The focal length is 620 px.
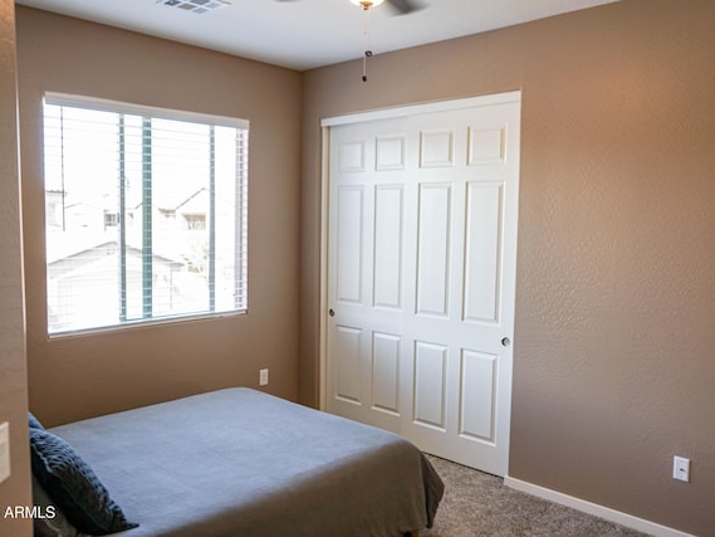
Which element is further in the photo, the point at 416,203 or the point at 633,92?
the point at 416,203

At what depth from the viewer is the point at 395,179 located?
163 inches

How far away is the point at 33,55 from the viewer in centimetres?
326

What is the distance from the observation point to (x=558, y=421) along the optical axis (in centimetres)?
335

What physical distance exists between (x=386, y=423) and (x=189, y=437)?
170 cm

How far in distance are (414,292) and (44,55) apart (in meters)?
2.51

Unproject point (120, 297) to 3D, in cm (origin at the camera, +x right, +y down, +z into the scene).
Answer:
(-142, 17, 373)

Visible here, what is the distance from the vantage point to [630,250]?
3042mm

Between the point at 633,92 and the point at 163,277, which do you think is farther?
the point at 163,277

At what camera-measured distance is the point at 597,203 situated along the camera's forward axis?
10.3ft

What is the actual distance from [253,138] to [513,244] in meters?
1.96

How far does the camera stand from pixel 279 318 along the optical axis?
4.63 metres

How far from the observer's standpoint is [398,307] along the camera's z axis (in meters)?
4.17

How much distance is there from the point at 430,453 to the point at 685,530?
1564 mm

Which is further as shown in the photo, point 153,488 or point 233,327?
point 233,327

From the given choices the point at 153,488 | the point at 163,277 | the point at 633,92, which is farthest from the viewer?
the point at 163,277

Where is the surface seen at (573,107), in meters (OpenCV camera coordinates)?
(1.13, -0.84, 3.21)

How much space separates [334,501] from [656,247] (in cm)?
191

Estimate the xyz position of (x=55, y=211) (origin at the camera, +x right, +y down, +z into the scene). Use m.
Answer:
(-1.64, -0.31, 3.40)

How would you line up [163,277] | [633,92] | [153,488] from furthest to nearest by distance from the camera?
[163,277] → [633,92] → [153,488]

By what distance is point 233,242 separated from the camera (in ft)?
14.2

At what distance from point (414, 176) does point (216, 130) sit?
1353 millimetres

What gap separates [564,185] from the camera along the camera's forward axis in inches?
129
